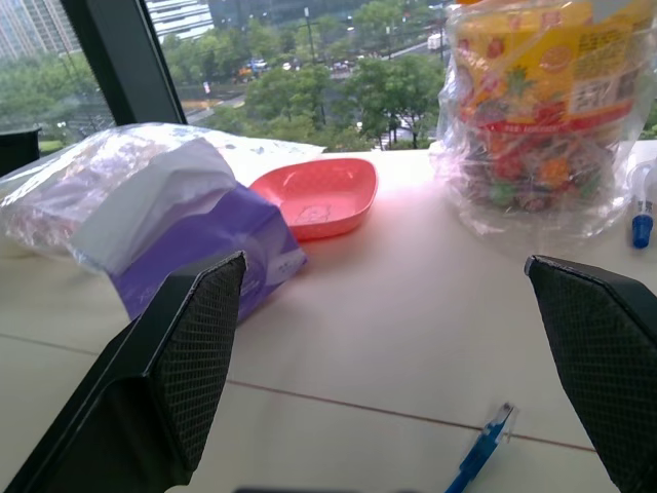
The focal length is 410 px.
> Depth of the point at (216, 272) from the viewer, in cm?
8.2 centimeters
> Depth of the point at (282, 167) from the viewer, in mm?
472 millimeters
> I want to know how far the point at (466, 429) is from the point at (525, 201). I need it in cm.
21.1 centimeters
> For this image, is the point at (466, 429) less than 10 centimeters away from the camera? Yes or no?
no
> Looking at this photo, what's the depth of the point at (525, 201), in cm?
33.4 centimeters
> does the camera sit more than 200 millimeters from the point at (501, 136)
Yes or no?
yes
